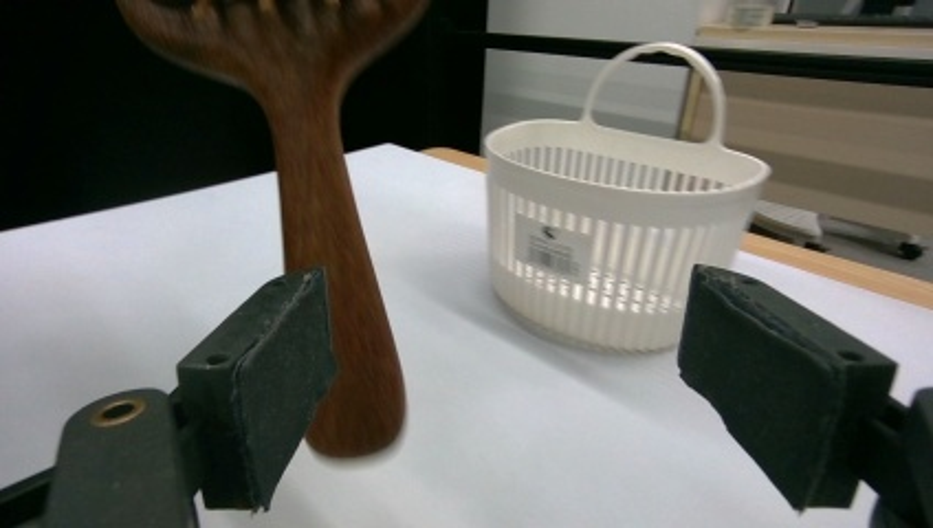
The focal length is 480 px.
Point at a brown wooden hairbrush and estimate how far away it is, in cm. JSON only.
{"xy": [289, 49], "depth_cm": 12.4}
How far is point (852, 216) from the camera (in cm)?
118.3
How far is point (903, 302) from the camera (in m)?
0.331
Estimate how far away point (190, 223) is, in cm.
43.0
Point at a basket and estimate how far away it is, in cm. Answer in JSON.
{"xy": [619, 205], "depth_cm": 23.1}
